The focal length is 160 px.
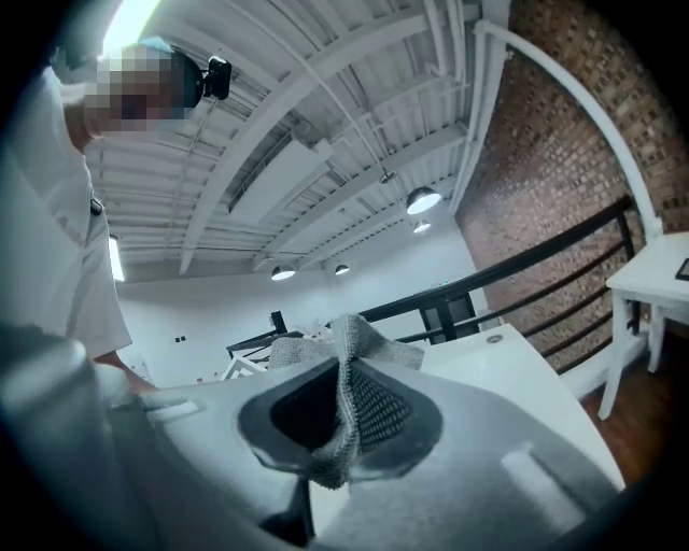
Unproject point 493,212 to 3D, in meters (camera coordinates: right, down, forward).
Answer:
(2.701, -1.186, 2.277)

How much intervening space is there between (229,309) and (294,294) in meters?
2.113

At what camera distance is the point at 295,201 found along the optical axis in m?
2.690

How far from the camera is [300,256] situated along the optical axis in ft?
17.744

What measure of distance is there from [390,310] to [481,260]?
15.353ft

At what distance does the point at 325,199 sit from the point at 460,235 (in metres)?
4.559

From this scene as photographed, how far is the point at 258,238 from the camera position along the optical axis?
3343mm

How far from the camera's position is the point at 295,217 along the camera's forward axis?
3.175 m

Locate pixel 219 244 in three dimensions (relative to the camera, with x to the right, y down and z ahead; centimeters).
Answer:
(-265.8, -66.9, 285.5)

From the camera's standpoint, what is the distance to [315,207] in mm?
2987

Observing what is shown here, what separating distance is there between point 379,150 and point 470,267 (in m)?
4.738

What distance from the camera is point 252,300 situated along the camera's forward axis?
3.871m

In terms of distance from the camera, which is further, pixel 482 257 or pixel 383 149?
pixel 482 257

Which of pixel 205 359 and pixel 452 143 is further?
pixel 205 359

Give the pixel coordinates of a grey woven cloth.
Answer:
(345, 404)

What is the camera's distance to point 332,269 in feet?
20.248

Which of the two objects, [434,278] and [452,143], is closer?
[452,143]

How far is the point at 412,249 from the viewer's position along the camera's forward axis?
535.2cm
